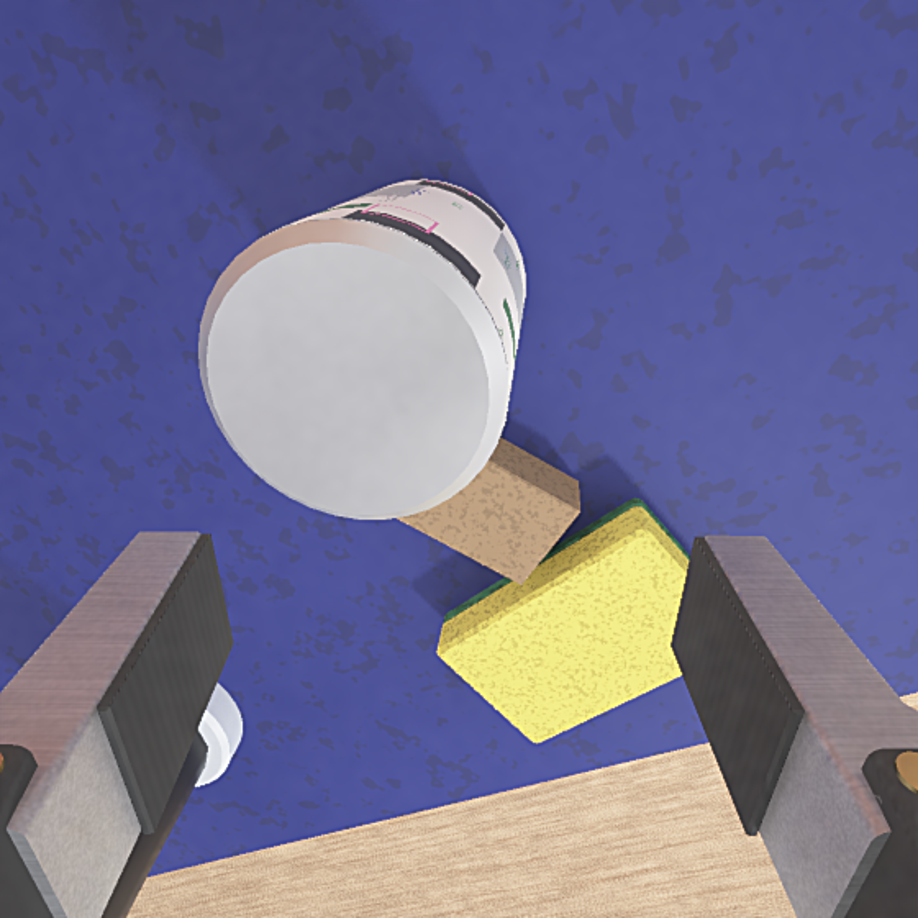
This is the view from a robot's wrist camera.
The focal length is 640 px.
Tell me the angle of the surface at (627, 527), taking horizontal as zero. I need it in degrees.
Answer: About 89 deg.
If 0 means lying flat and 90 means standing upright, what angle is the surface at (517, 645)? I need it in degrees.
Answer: About 0 deg.
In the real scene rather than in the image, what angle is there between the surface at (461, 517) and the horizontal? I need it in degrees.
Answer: About 0 deg.
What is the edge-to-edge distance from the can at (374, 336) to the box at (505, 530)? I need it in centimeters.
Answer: About 1.5 cm.
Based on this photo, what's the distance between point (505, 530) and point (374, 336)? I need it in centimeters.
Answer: About 13.7 cm.
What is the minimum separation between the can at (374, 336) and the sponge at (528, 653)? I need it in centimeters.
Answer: About 8.5 cm.
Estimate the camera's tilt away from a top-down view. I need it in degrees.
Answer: About 29 deg.
